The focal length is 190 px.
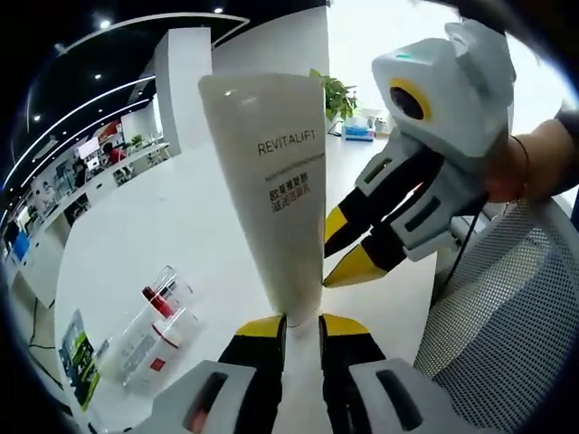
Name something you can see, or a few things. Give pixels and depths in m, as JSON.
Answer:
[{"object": "white desk", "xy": [181, 226], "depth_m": 0.305}]

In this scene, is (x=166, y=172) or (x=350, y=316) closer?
(x=350, y=316)

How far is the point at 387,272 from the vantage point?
11.0 cm

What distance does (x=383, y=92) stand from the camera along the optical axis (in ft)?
0.270

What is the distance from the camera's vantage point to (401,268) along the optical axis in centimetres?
20.9

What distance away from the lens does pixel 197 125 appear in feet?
7.095

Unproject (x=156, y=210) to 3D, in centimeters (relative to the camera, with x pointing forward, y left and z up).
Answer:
(36.7, 34.1, 4.4)

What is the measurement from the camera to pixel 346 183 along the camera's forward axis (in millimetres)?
401

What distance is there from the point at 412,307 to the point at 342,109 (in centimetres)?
102.6

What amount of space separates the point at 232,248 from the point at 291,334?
148mm

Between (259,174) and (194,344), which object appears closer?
(259,174)

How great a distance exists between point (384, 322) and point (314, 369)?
0.082 m

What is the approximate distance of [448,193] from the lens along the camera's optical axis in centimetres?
8.1

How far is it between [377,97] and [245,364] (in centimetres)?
238.6

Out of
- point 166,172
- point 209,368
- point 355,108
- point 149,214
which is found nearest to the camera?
point 209,368

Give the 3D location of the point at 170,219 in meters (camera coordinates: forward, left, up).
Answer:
(0.328, 0.262, 0.019)

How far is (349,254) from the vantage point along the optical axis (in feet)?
0.410

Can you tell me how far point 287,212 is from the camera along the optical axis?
0.074 metres
